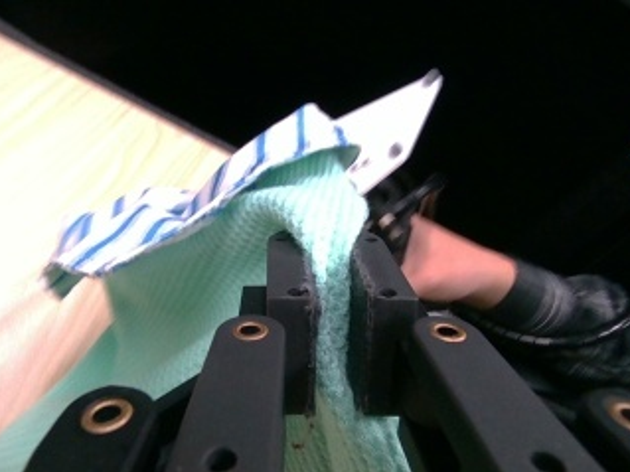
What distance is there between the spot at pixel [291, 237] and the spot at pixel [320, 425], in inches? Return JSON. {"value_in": 1.7}
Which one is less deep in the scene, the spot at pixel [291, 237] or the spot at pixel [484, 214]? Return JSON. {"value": "spot at pixel [291, 237]"}
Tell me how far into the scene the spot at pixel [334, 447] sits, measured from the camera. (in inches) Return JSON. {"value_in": 3.4}
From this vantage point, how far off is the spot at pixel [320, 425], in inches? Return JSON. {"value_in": 3.4}
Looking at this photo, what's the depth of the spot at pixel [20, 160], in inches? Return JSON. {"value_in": 10.9}
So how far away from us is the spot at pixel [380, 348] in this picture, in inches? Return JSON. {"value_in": 3.2}
